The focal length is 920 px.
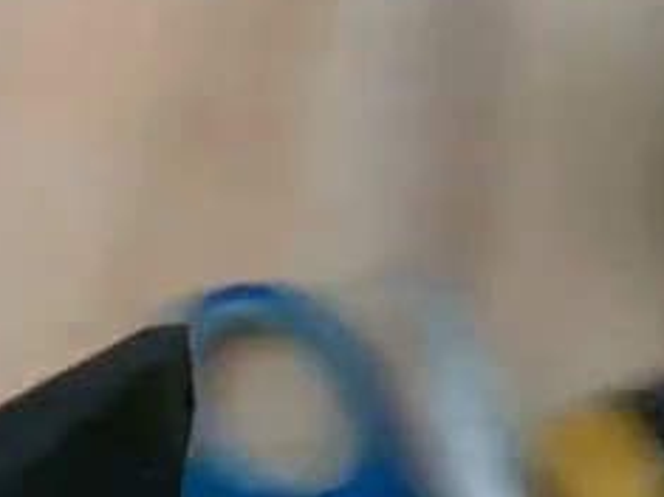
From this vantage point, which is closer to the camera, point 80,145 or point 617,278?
point 617,278

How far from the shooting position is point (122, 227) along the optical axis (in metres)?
0.193

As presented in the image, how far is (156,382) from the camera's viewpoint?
94mm

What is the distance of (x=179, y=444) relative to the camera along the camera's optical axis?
0.334 feet

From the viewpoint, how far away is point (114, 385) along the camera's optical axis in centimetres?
8.9

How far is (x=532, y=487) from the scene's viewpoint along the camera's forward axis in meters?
0.159

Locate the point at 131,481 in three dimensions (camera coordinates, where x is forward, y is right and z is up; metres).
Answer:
(0.089, -0.019, -0.022)

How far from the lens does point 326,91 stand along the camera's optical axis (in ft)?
0.659

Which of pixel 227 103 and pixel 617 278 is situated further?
pixel 227 103

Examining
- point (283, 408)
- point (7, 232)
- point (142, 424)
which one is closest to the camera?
point (142, 424)

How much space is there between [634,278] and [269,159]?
0.258ft

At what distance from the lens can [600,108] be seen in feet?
0.623

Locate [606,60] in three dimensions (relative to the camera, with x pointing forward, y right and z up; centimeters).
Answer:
(19.4, 6.0, 4.1)

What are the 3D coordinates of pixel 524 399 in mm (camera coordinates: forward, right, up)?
(167, 35, -27)

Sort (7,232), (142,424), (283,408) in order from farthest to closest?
(7,232), (283,408), (142,424)

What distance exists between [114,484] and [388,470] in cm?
8.2

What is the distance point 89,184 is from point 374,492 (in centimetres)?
9.1

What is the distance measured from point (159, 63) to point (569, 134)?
94 mm

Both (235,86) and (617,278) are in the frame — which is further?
(235,86)

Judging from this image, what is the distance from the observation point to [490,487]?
0.160 meters

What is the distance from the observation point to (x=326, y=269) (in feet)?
0.600

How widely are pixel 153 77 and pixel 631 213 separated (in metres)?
0.109

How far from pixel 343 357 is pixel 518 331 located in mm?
33
